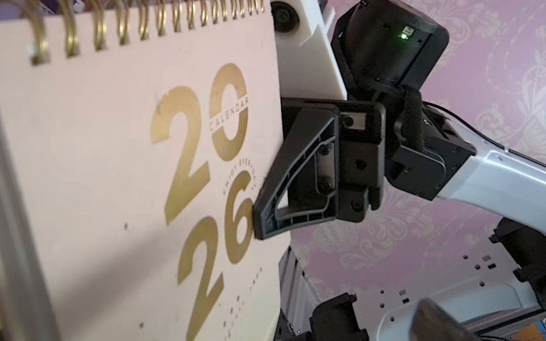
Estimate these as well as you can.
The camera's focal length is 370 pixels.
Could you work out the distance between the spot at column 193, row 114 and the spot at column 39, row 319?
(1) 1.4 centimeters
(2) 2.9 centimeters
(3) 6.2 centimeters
(3)
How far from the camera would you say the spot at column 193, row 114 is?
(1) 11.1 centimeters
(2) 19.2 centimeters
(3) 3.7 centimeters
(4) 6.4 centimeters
(1)
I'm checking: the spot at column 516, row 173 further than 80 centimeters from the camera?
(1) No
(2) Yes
(1)
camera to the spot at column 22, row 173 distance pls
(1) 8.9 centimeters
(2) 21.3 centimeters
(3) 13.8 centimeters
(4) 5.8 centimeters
(4)
